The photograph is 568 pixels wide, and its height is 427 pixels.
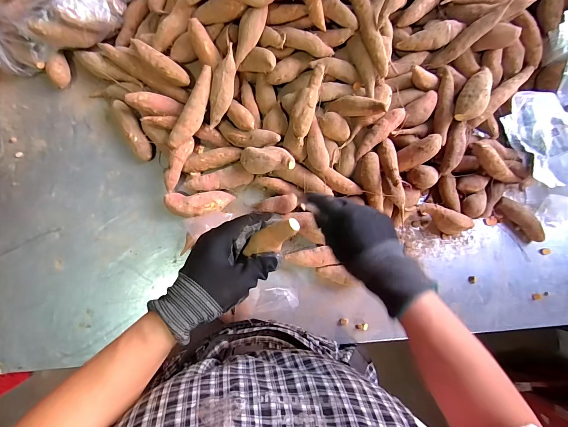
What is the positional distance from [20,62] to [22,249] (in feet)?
1.070

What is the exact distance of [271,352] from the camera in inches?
13.77

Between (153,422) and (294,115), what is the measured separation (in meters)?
0.446

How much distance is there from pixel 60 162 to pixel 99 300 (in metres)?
0.255

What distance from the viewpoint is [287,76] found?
1.743 feet

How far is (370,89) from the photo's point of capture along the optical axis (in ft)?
1.721

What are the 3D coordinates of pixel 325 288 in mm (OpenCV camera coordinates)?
(78, 139, 561)

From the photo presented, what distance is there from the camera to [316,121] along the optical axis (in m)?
0.534

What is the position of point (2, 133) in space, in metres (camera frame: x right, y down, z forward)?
(-0.504, -0.144, 0.539)

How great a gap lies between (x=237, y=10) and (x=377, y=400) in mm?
552

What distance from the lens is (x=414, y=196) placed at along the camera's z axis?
56.1cm

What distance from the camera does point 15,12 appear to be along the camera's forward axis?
18.68 inches

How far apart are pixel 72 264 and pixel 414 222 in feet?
2.054

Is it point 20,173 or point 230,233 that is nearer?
point 230,233

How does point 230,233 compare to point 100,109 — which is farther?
point 100,109

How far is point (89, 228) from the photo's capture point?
530 mm

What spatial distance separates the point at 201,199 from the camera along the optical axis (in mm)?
522

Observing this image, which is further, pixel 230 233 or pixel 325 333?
pixel 325 333

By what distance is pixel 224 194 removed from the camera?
54.0 cm

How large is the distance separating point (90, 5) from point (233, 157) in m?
0.330

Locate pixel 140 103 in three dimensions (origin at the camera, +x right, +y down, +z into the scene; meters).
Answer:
(-0.240, -0.184, 0.506)
